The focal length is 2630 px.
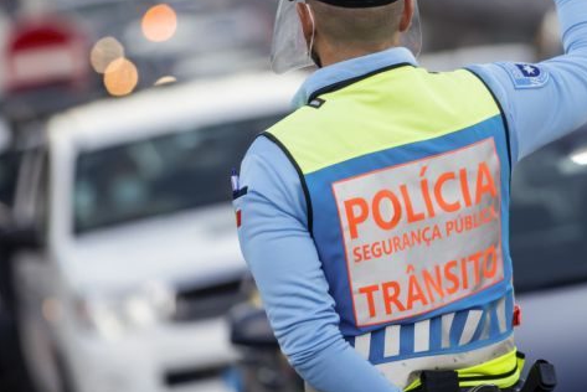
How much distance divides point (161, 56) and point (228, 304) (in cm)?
4043

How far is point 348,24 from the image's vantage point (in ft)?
14.4

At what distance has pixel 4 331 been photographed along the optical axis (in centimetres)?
1589

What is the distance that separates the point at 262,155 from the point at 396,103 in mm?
243

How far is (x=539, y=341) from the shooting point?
6569 mm

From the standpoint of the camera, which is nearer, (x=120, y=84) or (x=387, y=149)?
(x=387, y=149)

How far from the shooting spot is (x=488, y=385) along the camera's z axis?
439 cm

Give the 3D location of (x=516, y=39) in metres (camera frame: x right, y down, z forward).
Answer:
(3.59, -2.52, 42.20)

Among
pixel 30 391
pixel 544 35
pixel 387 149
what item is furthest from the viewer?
pixel 544 35

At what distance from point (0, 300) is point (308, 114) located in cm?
984

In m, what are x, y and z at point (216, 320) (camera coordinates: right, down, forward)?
(-0.33, 0.54, 11.38)

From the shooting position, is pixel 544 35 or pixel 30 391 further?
pixel 544 35

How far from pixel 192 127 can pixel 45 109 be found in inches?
167

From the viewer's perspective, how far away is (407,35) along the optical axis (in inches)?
179

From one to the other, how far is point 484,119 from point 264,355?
3.08 metres

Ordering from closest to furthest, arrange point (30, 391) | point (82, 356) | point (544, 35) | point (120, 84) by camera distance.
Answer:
1. point (82, 356)
2. point (30, 391)
3. point (544, 35)
4. point (120, 84)

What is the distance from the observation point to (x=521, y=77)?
14.8ft

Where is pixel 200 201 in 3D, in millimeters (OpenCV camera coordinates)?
(-429, 26, 12182)

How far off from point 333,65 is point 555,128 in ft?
1.34

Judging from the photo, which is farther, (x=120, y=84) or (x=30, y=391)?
(x=120, y=84)

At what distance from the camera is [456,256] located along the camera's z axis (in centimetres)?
440

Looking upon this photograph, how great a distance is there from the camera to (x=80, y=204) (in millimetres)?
12170

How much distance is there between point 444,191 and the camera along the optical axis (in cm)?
440
